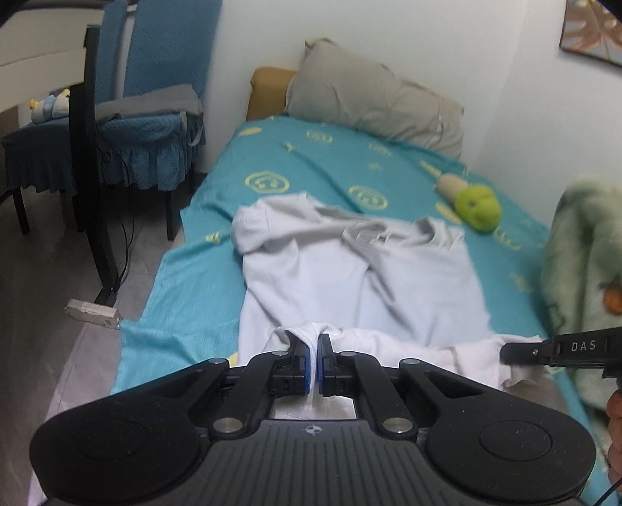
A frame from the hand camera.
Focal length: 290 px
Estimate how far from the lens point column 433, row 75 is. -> Point column 433, row 75 sits about 96.6 centimetres away.
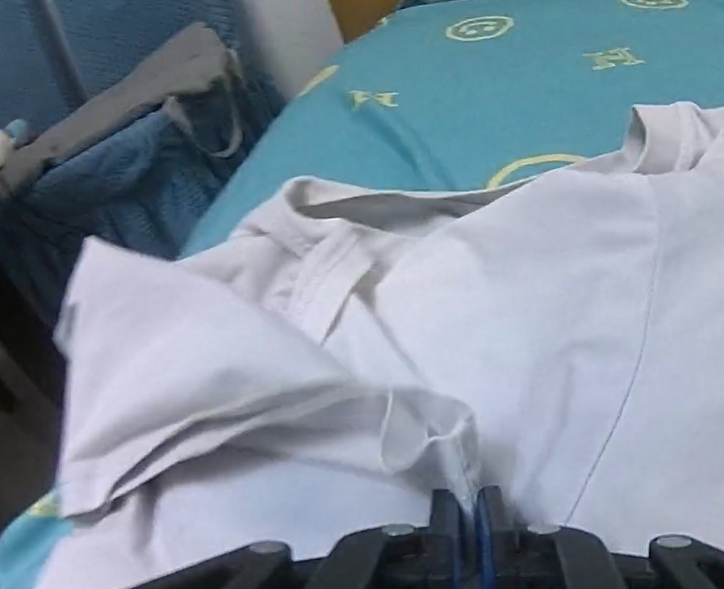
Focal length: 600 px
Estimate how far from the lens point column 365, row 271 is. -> Point column 365, row 271 sits about 22.6 centimetres away.
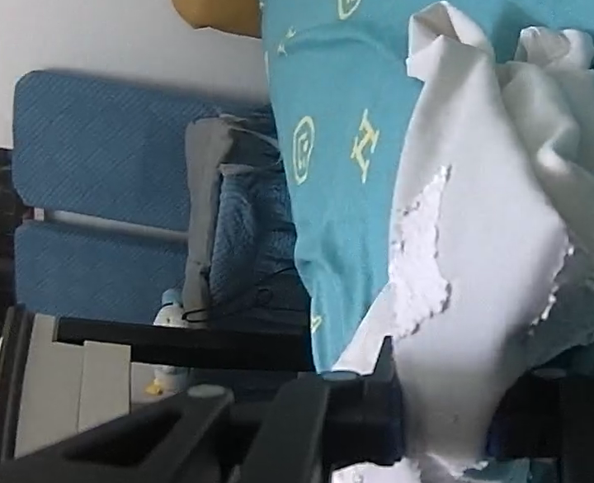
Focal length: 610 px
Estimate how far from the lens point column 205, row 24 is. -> Point column 205, row 24 sits about 120.8 centimetres away.
